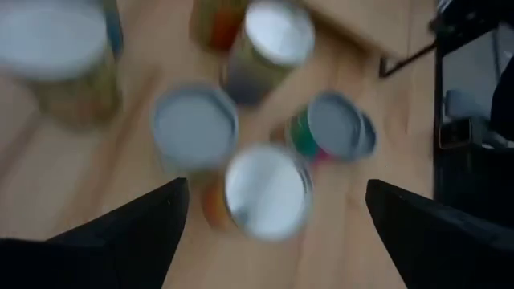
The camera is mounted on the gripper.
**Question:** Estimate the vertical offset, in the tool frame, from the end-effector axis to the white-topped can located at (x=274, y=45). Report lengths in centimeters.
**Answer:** 6.1 cm up

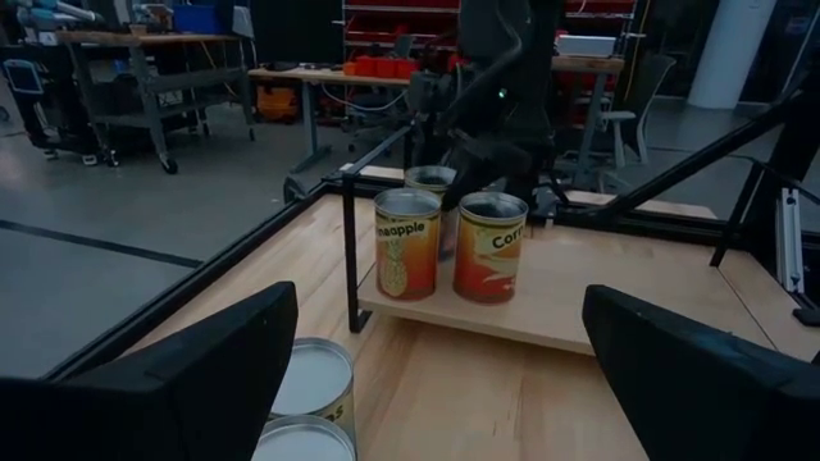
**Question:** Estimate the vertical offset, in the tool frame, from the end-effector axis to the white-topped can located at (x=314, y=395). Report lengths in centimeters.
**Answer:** 12.7 cm down

